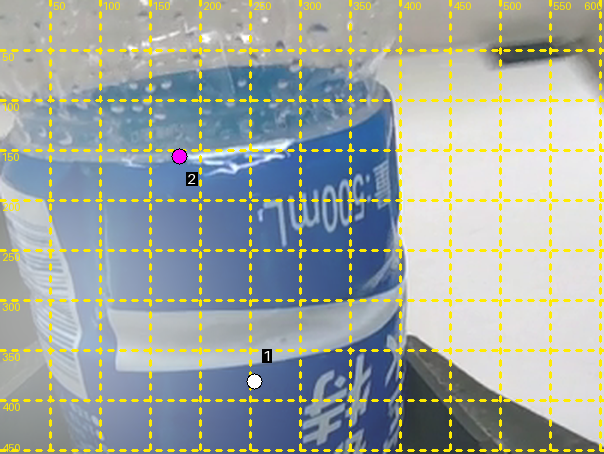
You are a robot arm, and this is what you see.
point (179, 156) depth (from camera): 84 mm
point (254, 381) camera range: 92 mm
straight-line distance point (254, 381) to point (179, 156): 32 mm
